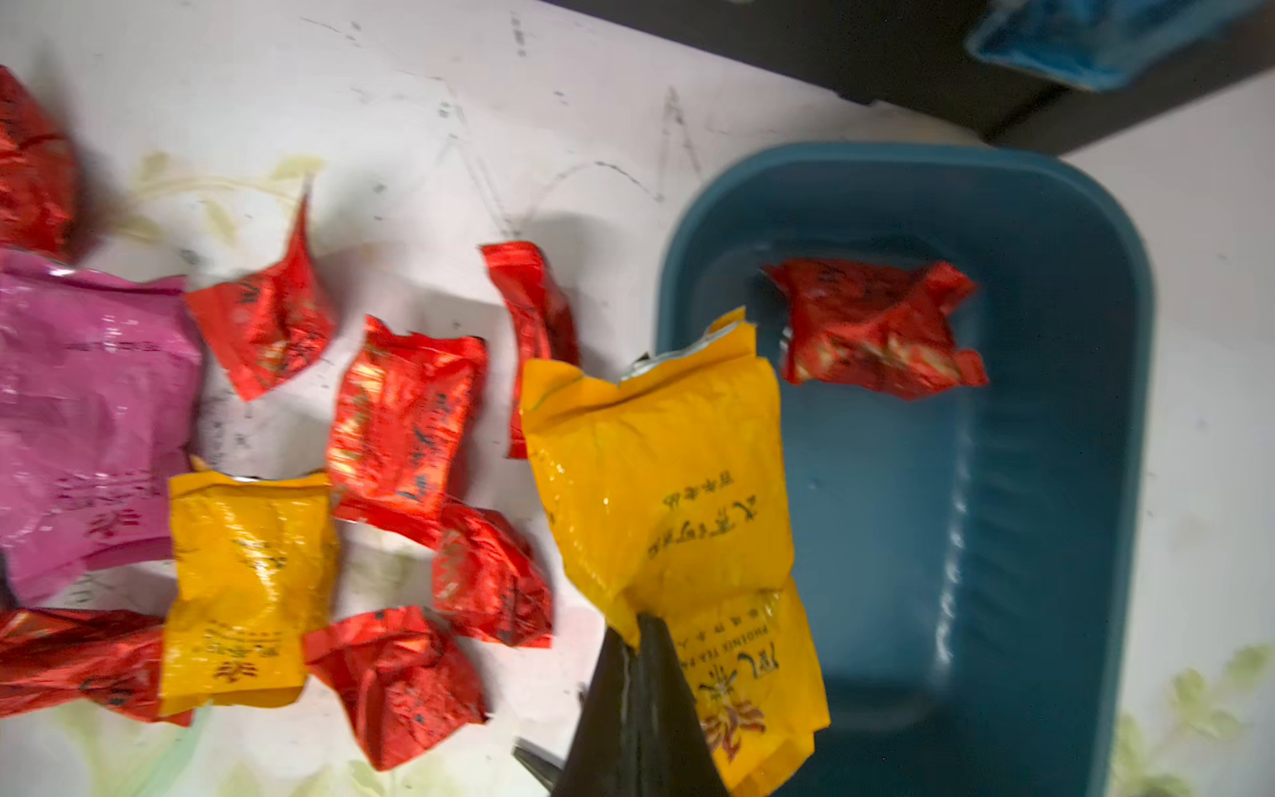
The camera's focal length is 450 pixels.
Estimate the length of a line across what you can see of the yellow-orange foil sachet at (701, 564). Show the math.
Real span ≈ 4.5 cm
Edge pixels: (583, 595), (792, 542)
Span in the image = sqrt((792 - 583)^2 + (595 - 542)^2) = 216 px
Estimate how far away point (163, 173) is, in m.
0.225
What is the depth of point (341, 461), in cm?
19.3
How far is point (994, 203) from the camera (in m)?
0.161
